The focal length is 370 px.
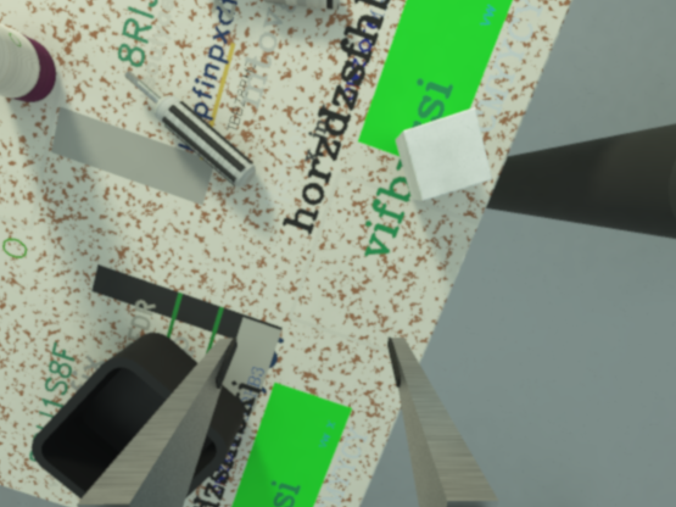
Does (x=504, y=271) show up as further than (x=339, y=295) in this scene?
Yes

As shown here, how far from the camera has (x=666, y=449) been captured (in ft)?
3.338

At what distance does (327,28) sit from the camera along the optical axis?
0.258 metres

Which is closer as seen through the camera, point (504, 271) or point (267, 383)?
point (267, 383)

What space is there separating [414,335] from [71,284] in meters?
0.277

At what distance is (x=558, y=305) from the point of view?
0.958 m

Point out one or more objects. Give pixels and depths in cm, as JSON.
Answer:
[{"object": "screwdriver", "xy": [199, 135], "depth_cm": 25.4}, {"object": "tray", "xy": [127, 414], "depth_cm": 31.3}, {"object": "cube", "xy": [443, 156], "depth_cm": 22.8}]

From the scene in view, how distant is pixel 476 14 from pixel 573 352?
39.09 inches

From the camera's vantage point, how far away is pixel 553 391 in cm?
100.0

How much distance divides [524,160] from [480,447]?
0.877 m

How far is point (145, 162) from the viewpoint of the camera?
0.916 feet

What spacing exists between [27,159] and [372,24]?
273 mm

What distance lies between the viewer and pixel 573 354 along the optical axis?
98.0 cm

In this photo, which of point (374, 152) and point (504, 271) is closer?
point (374, 152)

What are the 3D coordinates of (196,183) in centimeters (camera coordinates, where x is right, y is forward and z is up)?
(-10.6, 28.0, 5.2)

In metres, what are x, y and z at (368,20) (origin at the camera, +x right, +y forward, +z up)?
(0.021, 0.256, 0.160)

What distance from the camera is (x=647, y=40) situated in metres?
0.844

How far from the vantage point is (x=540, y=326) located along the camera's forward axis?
0.970m
